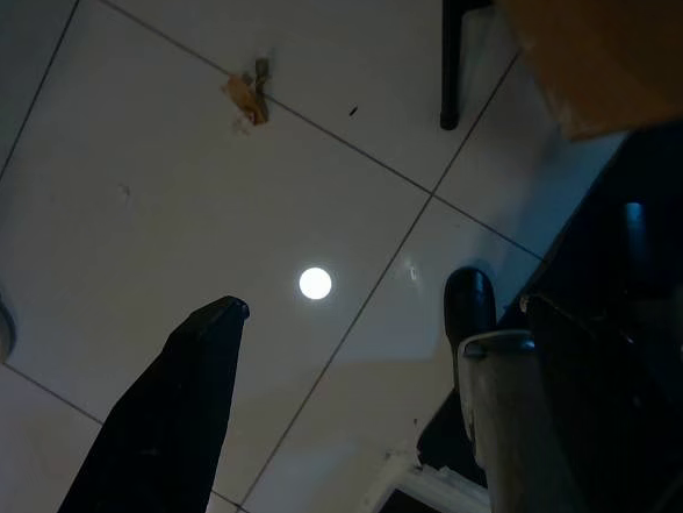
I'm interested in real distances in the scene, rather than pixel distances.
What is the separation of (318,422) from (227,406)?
610mm

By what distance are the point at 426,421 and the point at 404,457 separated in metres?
0.062

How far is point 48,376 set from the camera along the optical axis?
0.711 metres

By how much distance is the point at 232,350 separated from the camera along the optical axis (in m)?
0.100

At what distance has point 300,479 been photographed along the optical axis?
688 millimetres

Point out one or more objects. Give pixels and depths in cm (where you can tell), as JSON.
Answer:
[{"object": "chair leg", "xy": [452, 49], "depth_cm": 49.7}, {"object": "box", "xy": [615, 42]}]

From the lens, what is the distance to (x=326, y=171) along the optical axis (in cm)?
61.7

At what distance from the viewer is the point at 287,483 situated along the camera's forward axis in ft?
2.268

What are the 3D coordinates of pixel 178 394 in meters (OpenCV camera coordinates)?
(-0.026, 0.022, 0.076)

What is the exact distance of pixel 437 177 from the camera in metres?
0.603

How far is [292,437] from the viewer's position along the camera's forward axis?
0.679 metres

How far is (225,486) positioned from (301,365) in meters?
0.225

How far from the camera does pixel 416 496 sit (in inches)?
26.21

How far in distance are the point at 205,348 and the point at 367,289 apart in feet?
1.830

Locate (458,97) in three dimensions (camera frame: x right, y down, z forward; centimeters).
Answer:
(14.7, -20.0, 57.9)
